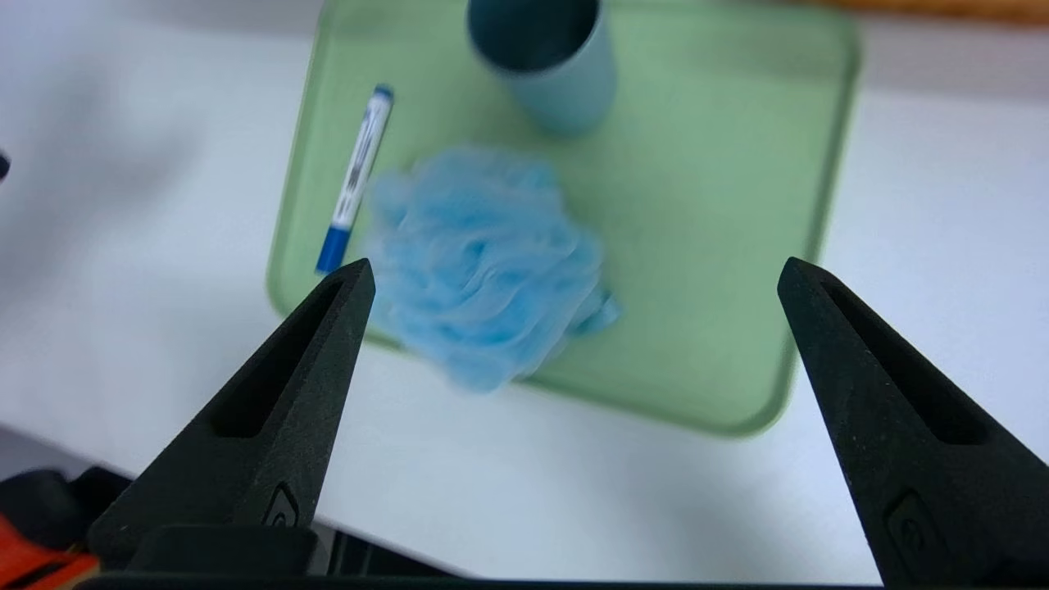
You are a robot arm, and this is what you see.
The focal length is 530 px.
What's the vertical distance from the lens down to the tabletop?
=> The camera is at 35.5 centimetres.
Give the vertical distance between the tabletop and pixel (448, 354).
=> Its height is 8.6 centimetres.
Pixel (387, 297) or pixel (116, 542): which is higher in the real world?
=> Pixel (116, 542) is higher.
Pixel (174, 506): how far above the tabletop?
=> Its height is 30.6 centimetres.
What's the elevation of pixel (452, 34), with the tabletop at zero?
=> Its height is 0.0 centimetres.
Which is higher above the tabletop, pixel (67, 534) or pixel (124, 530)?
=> Pixel (124, 530) is higher.
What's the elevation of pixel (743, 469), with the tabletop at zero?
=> Its height is 0.0 centimetres.
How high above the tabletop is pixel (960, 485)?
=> It's 27.8 centimetres up.
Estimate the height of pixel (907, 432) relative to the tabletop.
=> Its height is 26.9 centimetres.
